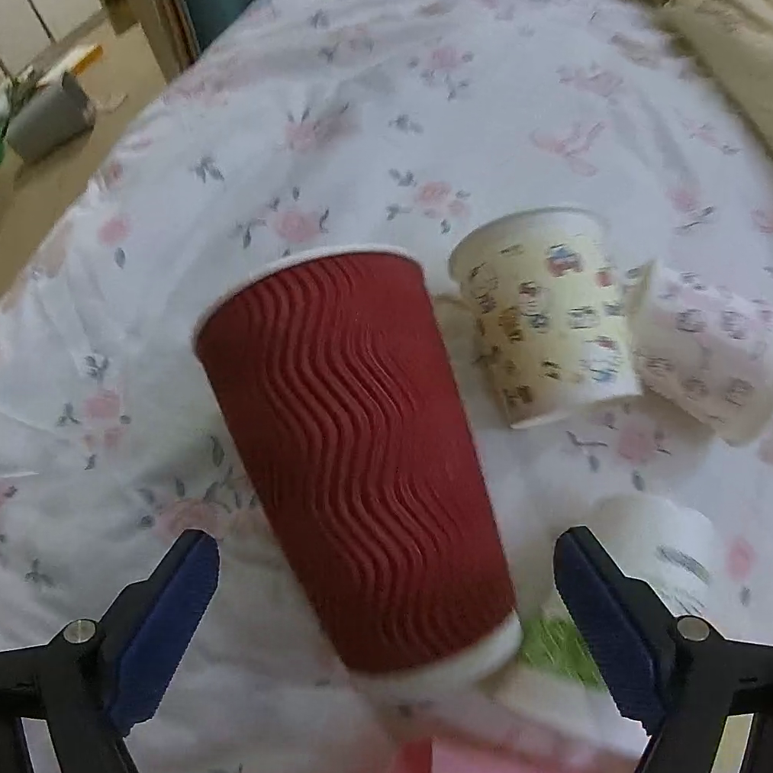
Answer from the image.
How far away does the red ribbed paper cup near (354, 465) sit from the point where this was shot? Round it. Reply in plain English. Answer: Looks like 12 centimetres.
How wide is the red ribbed paper cup near (354, 465), so I know how far to open the claw? Round it. Reply in plain English. Answer: Somewhere near 7 centimetres.
Between the red ribbed paper cup near (354, 465) and the white flowered bedsheet near (373, 129), what's the distance? Round it. Reply in plain English. Answer: Roughly 21 centimetres in a straight line.
The cream cartoon-printed paper cup near (545, 314) is how far from the pink-patterned paper cup near (706, 358)? Round it. Reply in plain English. Answer: I'd say 7 centimetres.
